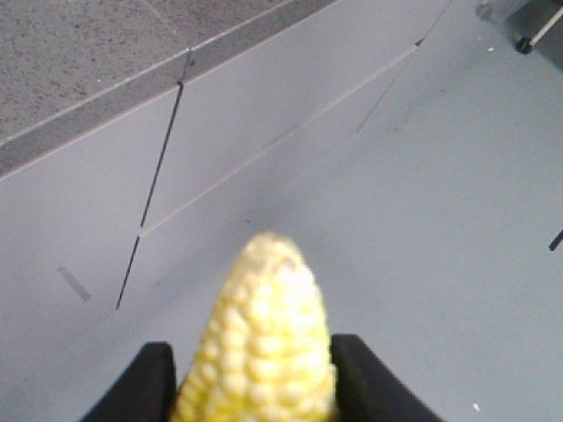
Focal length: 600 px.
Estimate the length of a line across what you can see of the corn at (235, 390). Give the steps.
Actual size ~ 2.4 cm
Opposite edges: (179, 390), (334, 390)
Apparent size = 334 - 179 = 155 px
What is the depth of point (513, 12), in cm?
220.0
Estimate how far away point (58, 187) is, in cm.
58.0
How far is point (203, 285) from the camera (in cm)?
138.3
